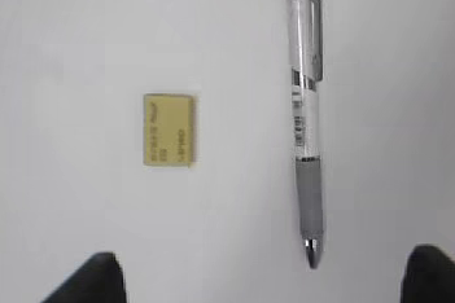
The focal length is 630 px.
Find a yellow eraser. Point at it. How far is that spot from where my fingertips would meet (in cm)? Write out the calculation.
Where the fingertips would meet: pixel (267, 298), depth ≈ 12.1 cm
Yellow eraser: pixel (169, 112), depth ≈ 28.4 cm
Forward = object depth - fingertip depth = 28.4 - 12.1 = 16.3 cm
Right of the fingertips ≈ -4.5 cm
Down from the fingertips ≈ -4.9 cm
Distance = sqrt(forward^2 + right^2 + down^2) = sqrt(16.3^2 + (-4.5)^2 + (-4.9)^2) = 17.6 cm
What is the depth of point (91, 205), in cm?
30.2
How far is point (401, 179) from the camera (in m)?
0.302
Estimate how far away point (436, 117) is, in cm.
29.5
